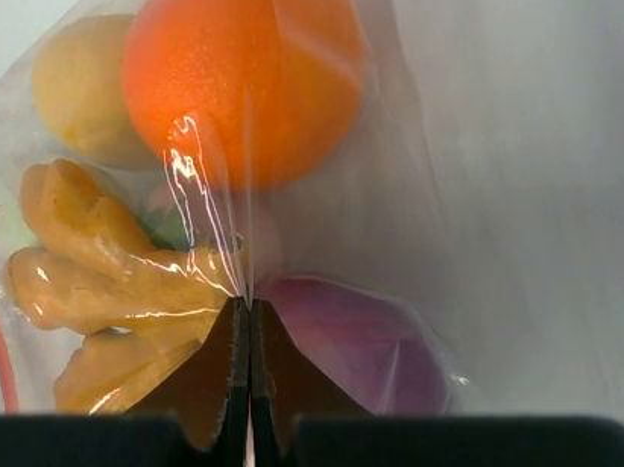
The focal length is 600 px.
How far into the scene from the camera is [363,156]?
8.35 inches

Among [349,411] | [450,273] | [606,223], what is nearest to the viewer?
[349,411]

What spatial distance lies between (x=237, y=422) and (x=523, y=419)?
0.047m

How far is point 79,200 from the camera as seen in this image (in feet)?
0.569

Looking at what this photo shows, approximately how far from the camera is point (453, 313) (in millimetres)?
200

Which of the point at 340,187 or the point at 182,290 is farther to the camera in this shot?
the point at 340,187

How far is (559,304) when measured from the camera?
0.185 metres

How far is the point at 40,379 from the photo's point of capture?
312mm

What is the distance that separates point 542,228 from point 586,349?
38mm

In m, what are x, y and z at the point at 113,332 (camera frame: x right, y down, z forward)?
(-0.059, 0.030, 0.173)

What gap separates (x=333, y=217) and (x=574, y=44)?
93 mm

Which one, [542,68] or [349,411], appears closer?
[349,411]

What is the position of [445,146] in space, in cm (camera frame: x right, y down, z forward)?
(4.3, -2.8, 19.8)

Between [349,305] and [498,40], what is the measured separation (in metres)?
0.095

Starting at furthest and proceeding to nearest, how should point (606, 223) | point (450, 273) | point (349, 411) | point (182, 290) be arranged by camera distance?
point (450, 273), point (606, 223), point (182, 290), point (349, 411)

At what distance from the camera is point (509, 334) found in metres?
0.192

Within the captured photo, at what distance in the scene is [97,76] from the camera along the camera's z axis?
17.7 centimetres

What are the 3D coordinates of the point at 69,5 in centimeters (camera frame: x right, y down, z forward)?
(-12.0, -11.3, 28.3)

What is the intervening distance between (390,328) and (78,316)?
9.9 centimetres

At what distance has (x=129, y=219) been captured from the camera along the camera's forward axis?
17.1 centimetres

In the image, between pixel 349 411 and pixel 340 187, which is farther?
pixel 340 187

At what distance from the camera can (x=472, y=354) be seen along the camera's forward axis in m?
0.198

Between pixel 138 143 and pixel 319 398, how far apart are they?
11.3cm
